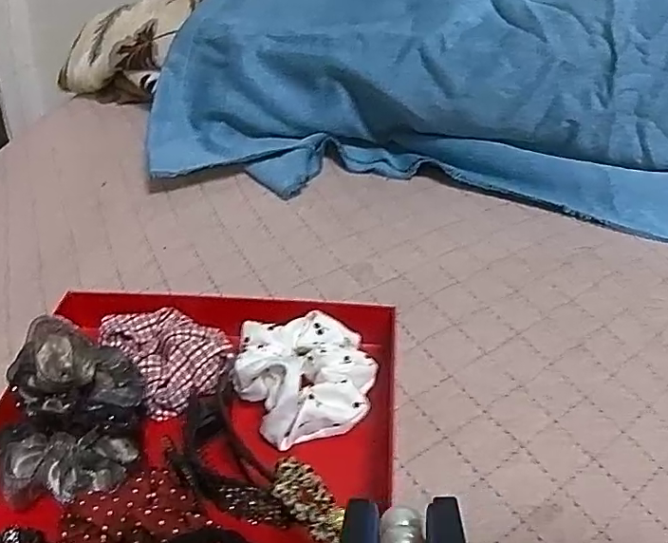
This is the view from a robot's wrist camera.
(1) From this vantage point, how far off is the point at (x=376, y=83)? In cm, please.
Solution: 57.8 centimetres.
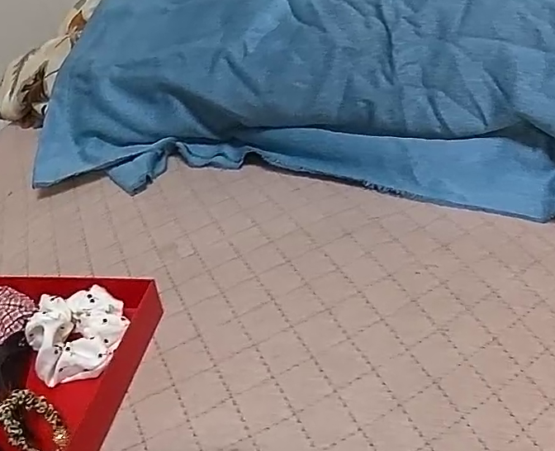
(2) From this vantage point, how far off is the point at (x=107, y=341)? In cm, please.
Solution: 36.2 centimetres.
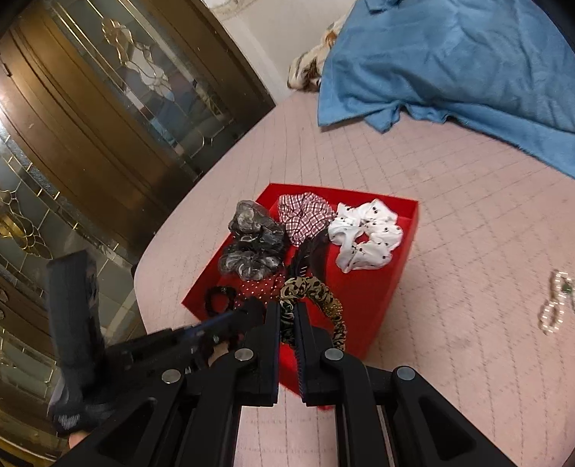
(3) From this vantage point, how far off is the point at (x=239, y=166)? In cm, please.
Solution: 57.3 centimetres.
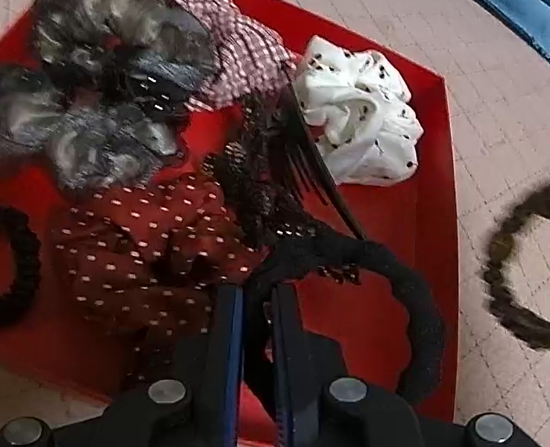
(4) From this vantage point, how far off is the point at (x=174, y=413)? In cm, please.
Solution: 7.7 centimetres.
